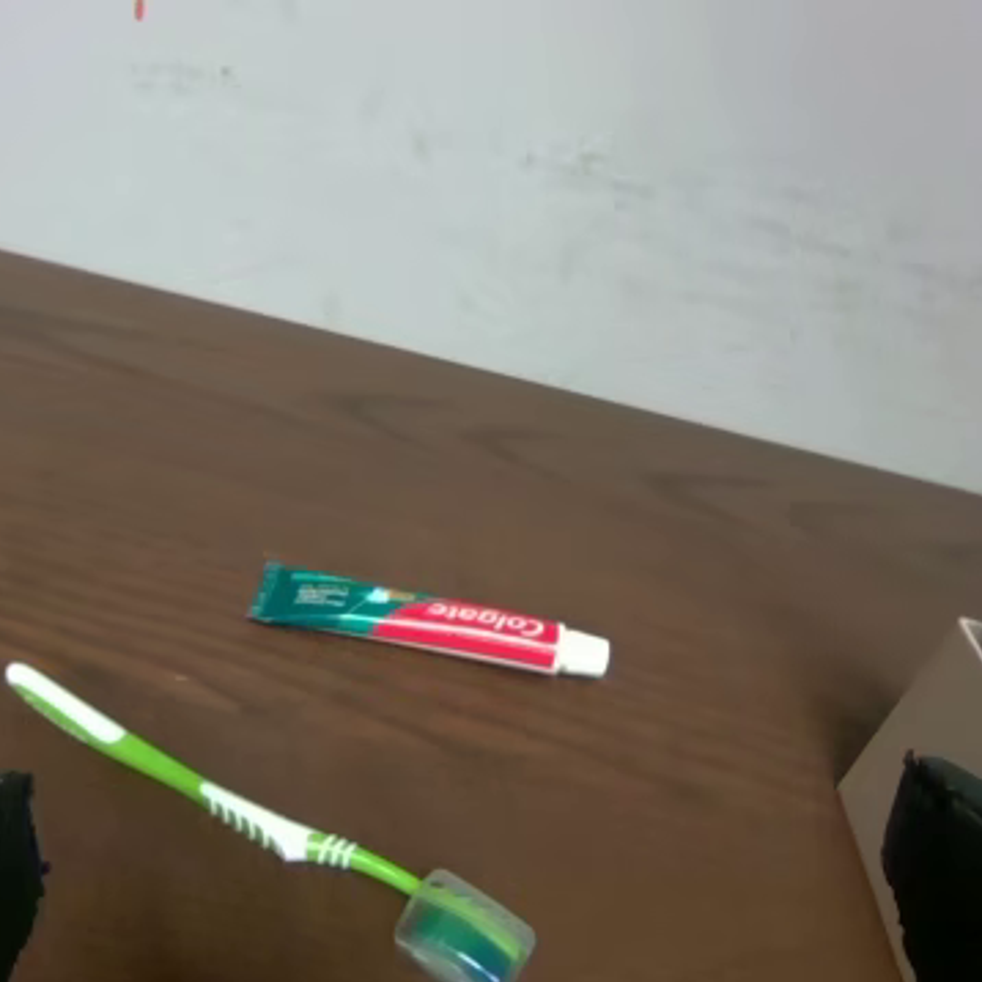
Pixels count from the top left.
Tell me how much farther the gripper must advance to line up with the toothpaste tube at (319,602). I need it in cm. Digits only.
23.5
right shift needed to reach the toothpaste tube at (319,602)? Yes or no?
no
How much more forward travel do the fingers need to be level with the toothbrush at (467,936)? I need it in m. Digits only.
0.100
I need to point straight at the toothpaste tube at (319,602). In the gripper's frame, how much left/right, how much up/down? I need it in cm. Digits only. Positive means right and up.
[-5.1, -12.6]
